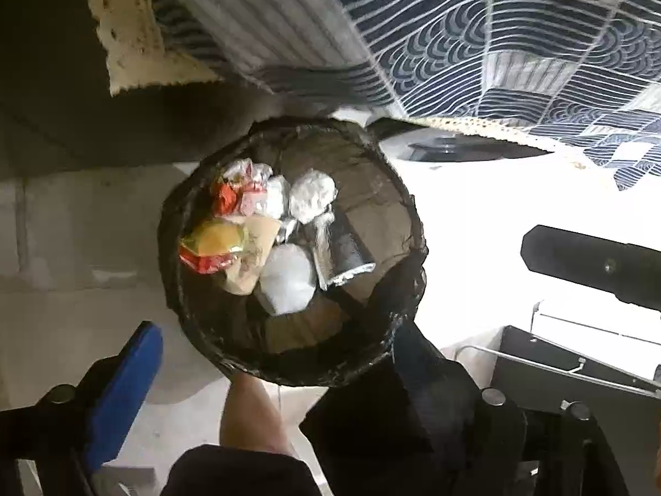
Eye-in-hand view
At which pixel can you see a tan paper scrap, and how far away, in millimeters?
(x=254, y=255), 342 millimeters
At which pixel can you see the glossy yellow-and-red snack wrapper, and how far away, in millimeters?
(x=215, y=247), 312 millimeters
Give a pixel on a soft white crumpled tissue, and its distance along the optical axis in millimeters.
(x=287, y=280), 364 millimeters
